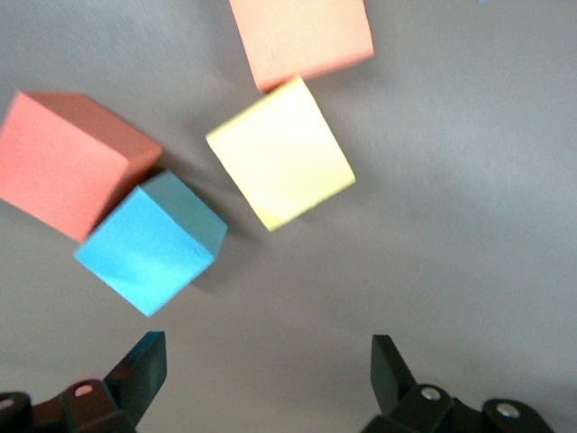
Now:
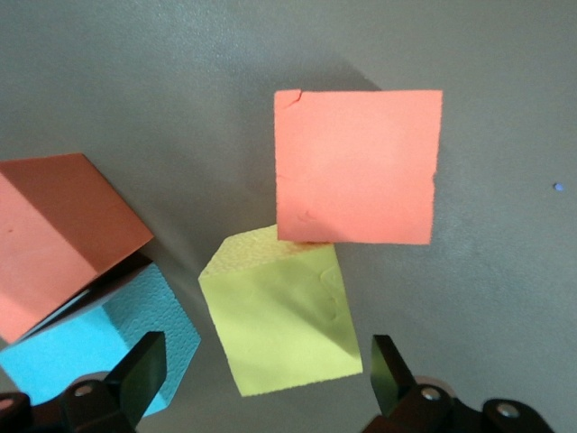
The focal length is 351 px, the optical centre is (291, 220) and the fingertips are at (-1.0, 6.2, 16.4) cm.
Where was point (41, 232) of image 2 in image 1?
[76, 139]
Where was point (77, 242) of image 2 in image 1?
[106, 143]
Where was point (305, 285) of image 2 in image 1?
[290, 117]
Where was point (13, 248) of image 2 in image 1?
[58, 159]
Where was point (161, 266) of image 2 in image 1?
[176, 172]
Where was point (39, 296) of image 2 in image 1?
[90, 195]
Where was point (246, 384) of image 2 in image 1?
[268, 214]
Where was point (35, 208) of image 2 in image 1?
[65, 121]
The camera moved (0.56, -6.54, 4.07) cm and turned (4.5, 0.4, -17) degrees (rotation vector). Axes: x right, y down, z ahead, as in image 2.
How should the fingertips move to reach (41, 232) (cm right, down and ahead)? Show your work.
Match in image 1: (76, 139)
Lens distortion: small
With the camera's turn undone = (76, 139) rotated by (-4.5, -0.4, 17) degrees = (106, 109)
Disparity in y = 109 − 232 = -123 px
Pixels from centre = 109 − 220 = -111 px
Depth = (focal length × move down − pixels from centre × move ahead) ÷ disparity = (351 × (-6.54) − (-111) × 4.07) ÷ (-123) = (-2295.54 − (-451.77)) ÷ (-123) = -1843.77 ÷ (-123) = 15.0 cm
Right of the camera = (x − centre x) × depth ÷ focal length = (41 − 291) × 15.0 ÷ 351 = -10.7 cm
Down from the camera = (y − centre y) × depth ÷ focal length = (232 − 220) × 15.0 ÷ 351 = 0.5 cm
From the fingertips = (right, down, depth) − fingertips = (-10.7, 0.5, 15.0) − (-1.0, 6.2, 16.4) = (-9.7, -5.7, -1.4) cm
Between the fingers? no
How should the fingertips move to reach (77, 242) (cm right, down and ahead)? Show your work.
Match in image 1: (106, 143)
Lens distortion: small
With the camera's turn undone = (106, 143) rotated by (-4.5, -0.4, 17) degrees = (133, 121)
Disparity in y = 121 − 242 = -121 px
Pixels from centre = 121 − 220 = -99 px
Depth = (focal length × move down − pixels from centre × move ahead) ÷ disparity = (351 × (-6.54) − (-99) × 4.07) ÷ (-121) = (-2295.54 − (-402.93)) ÷ (-121) = -1892.61 ÷ (-121) = 15.6 cm
Right of the camera = (x − centre x) × depth ÷ focal length = (77 − 291) × 15.6 ÷ 351 = -9.5 cm
Down from the camera = (y − centre y) × depth ÷ focal length = (242 − 220) × 15.6 ÷ 351 = 1.0 cm
From the fingertips = (right, down, depth) − fingertips = (-9.5, 1.0, 15.6) − (-1.0, 6.2, 16.4) = (-8.5, -5.2, -0.8) cm
Between the fingers? no
